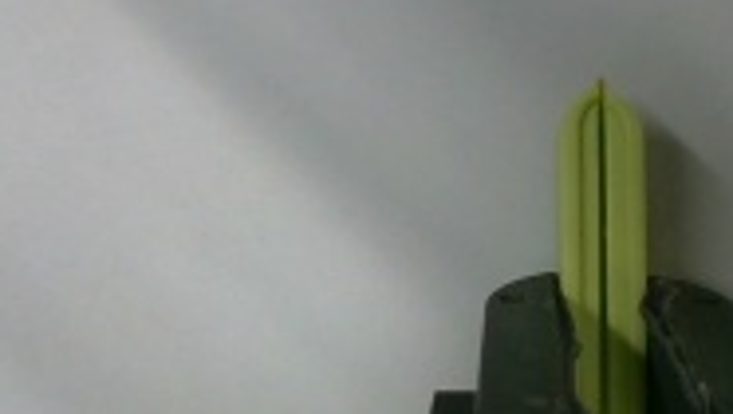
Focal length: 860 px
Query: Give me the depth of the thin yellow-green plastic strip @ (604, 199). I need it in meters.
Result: Approximately 0.087 meters
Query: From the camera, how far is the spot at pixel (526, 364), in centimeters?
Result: Approximately 7.8 centimeters
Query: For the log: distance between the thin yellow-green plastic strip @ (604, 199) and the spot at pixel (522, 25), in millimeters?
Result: Approximately 46 millimeters
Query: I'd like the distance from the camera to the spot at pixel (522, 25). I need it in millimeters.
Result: Approximately 126 millimeters
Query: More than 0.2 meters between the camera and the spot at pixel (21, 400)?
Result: Nope
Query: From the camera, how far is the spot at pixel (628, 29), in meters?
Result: Approximately 0.122 meters
